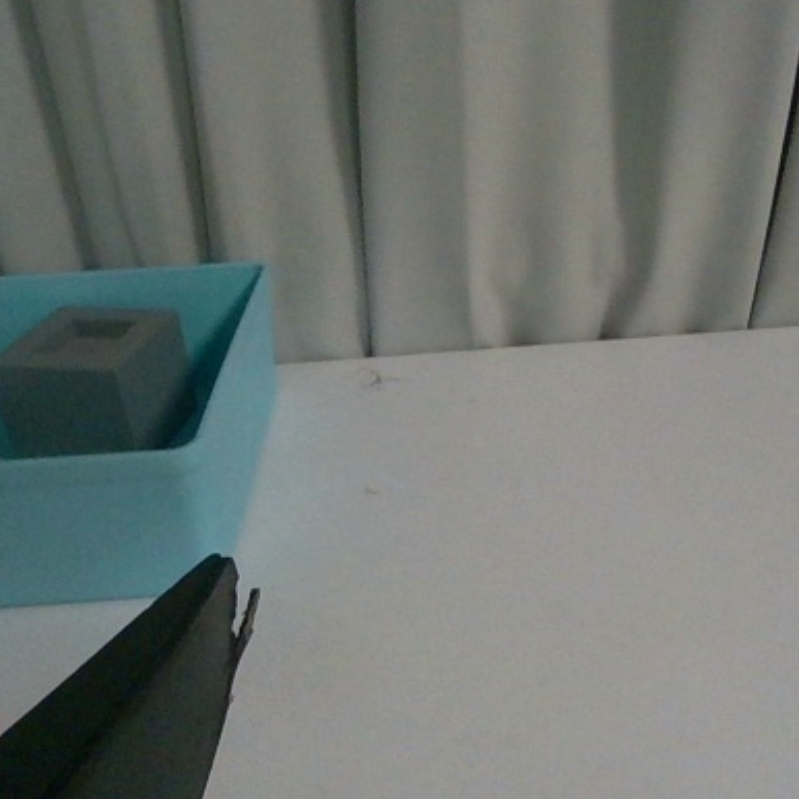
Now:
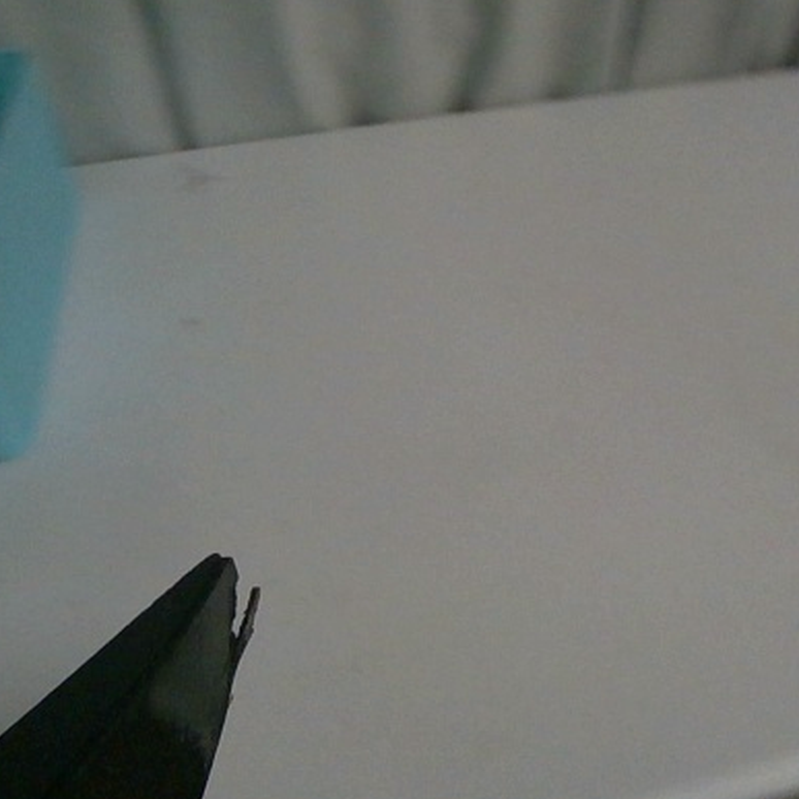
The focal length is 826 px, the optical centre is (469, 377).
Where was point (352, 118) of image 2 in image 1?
[513, 340]
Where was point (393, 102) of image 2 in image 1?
[550, 328]
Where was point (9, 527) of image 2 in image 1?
hidden
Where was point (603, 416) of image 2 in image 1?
[757, 597]
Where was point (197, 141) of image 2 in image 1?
[379, 350]
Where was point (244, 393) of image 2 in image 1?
[417, 553]
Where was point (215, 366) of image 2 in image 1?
[391, 529]
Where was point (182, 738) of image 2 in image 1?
on the gripper
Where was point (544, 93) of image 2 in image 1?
[682, 328]
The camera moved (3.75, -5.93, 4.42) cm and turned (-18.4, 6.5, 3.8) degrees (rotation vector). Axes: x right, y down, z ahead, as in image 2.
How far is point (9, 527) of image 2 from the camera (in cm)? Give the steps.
Same point in image 1: hidden, so can't triangulate
Depth by eye: about 39.7 cm
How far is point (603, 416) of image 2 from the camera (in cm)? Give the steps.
Same point in image 1: (757, 597)
Lens distortion: small
Corrected for the turn = (757, 597) rotated by (18.4, -6.5, -3.8) degrees = (653, 309)
Disparity in y = 309 - 416 = -107 px
Pixels from centre = 309 - 377 = -68 px
Depth = (focal length * move down - pixels from centre * move ahead) / disparity = (826 * (-5.93) - (-68) * 4.42) / (-107) = (-4898.18 - (-300.56)) / (-107) = -4597.62 / (-107) = 43.0 cm
